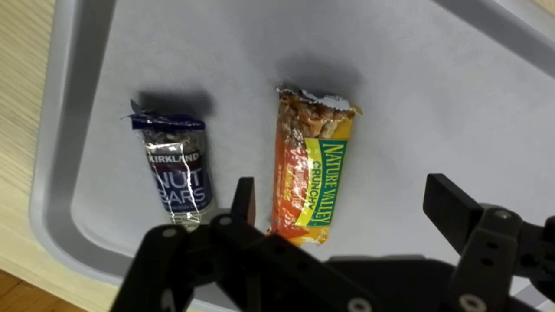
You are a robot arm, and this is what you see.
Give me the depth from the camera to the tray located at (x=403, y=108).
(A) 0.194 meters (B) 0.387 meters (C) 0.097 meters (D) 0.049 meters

(A) 0.194 meters

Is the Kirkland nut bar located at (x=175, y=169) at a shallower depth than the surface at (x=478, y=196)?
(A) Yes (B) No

(A) Yes

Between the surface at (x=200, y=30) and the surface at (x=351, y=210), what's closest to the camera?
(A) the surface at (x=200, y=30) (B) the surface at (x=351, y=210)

(A) the surface at (x=200, y=30)

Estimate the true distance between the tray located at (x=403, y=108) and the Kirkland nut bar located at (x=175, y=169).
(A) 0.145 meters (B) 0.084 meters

(A) 0.145 meters

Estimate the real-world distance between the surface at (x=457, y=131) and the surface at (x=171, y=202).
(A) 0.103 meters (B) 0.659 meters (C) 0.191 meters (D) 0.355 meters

(C) 0.191 meters

